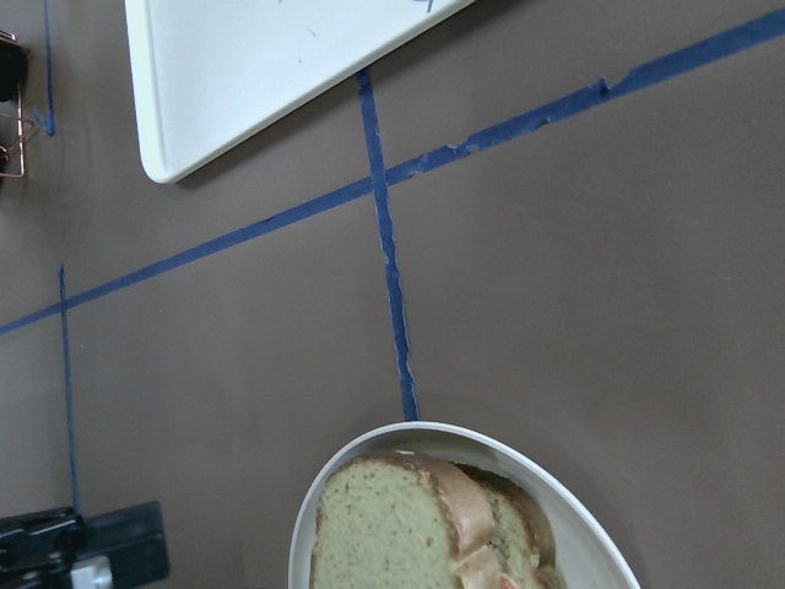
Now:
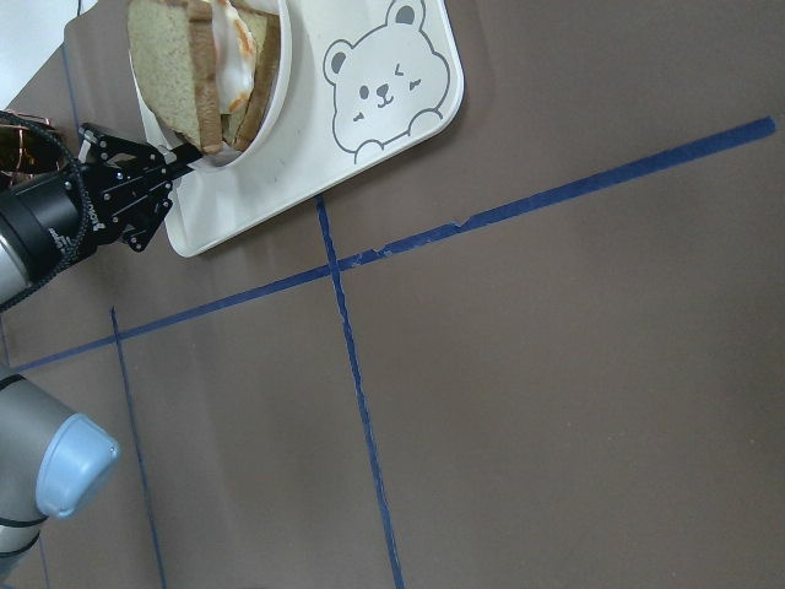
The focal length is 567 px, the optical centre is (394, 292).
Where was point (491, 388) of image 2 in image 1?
[654, 359]
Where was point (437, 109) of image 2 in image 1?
out of view
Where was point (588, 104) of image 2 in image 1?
out of view
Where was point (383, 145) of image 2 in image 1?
out of view
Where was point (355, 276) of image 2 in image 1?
[412, 191]
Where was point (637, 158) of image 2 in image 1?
out of view
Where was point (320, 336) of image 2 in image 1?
[348, 288]
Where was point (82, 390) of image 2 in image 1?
[13, 378]
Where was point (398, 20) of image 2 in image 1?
out of view
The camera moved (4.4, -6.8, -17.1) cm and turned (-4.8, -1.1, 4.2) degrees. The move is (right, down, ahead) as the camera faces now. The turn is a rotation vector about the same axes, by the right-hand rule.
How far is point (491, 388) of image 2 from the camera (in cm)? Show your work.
Match in image 1: (654, 359)
Lens distortion: small
Corrected for the turn = (654, 359) rotated by (4.8, 1.1, -4.2) degrees = (668, 292)
Disparity in x = 668 - 491 = 177 px
Pixels from centre = 668 - 394 = 274 px
Depth = (focal length × move right - pixels from centre × move ahead) / disparity = (567 × 4.4 - 274 × (-17.1)) / 177 = (2494.8 - (-4685.4)) / 177 = 7180.2 / 177 = 40.6 cm
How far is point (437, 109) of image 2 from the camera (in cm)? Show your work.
Match in image 1: out of view, so can't triangulate
Depth by eye ≈ 40.8 cm
